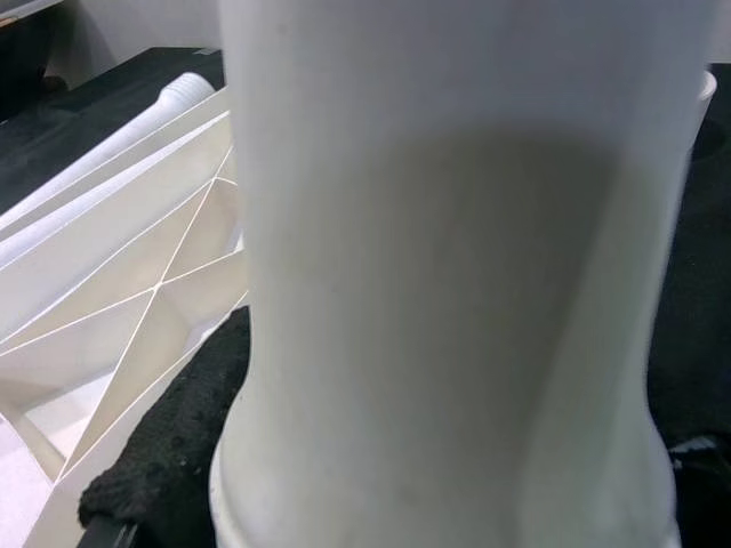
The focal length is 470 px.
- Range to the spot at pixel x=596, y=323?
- I'd estimate 7.2 centimetres.
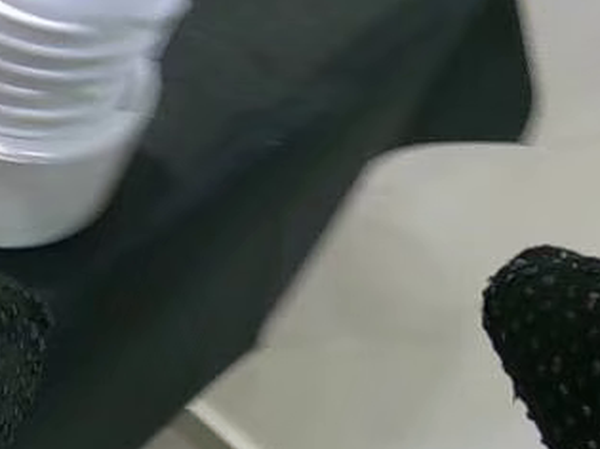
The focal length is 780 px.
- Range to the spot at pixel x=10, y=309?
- I'd estimate 8.8 centimetres.
